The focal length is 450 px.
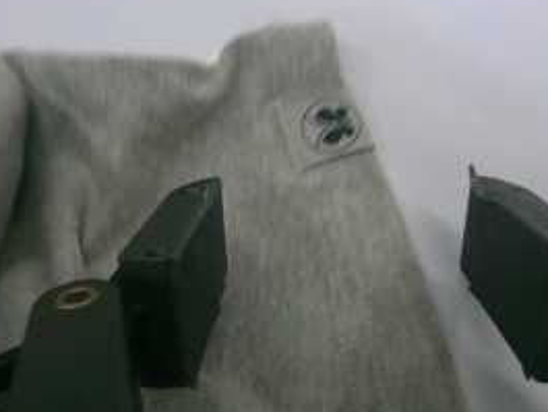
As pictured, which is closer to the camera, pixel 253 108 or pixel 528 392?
pixel 528 392

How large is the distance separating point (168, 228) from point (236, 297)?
30 millimetres

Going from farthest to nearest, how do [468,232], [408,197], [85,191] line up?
[85,191] > [408,197] > [468,232]

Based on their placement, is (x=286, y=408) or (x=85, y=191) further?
(x=85, y=191)

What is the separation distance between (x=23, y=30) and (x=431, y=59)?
5.45 inches

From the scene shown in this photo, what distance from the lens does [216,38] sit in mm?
152

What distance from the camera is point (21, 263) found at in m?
0.127

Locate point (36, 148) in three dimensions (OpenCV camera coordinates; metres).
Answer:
(-0.073, -0.018, 0.147)

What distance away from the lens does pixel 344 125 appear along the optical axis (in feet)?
0.390

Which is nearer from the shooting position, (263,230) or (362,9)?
(263,230)

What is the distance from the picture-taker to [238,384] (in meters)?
0.097

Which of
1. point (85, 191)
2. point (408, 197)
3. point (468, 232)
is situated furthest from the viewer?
point (85, 191)

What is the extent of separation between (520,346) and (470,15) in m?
0.115

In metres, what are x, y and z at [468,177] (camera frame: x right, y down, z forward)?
(0.053, -0.008, 0.119)

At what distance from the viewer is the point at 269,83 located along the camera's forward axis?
0.132 m

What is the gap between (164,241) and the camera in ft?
0.260

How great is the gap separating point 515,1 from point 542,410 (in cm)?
12.6

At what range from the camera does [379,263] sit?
0.097 m

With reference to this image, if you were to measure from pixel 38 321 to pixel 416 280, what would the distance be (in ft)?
0.232

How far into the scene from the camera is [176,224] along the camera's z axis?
0.085m

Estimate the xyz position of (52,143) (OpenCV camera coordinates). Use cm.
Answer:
(-6.7, -1.9, 14.4)

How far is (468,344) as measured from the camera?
89 millimetres

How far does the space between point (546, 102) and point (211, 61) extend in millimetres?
101
